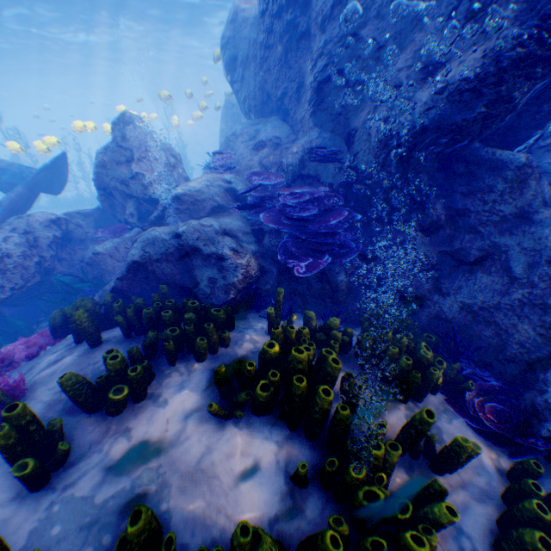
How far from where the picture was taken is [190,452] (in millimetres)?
2662

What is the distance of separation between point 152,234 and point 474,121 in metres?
5.35

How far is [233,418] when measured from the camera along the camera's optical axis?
2924 millimetres

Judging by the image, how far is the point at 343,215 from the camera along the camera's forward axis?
4.94 metres

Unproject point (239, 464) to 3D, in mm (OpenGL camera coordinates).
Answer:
(-334, -1767, -2576)

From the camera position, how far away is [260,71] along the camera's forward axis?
887 cm

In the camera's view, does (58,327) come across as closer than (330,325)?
No

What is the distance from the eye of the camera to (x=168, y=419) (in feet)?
9.59

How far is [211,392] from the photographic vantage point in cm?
317

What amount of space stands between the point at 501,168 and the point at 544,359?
114 inches

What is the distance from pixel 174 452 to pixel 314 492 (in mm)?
1359

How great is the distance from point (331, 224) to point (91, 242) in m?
8.34

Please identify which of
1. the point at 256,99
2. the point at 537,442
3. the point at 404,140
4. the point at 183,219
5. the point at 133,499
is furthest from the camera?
the point at 256,99

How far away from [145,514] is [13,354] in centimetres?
490

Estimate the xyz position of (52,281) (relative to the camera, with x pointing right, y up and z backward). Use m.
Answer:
(-6.24, -0.18, -7.72)

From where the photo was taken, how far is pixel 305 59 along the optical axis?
23.3 feet

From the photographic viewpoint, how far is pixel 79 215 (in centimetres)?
933

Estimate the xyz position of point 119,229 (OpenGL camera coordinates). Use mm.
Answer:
(-4728, 1394, -8336)

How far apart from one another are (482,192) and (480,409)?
331 centimetres

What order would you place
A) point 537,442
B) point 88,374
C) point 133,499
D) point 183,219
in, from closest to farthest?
point 133,499 → point 537,442 → point 88,374 → point 183,219

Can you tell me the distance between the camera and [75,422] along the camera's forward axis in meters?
2.93

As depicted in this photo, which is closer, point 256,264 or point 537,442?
point 537,442

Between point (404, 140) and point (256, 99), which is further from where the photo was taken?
point (256, 99)
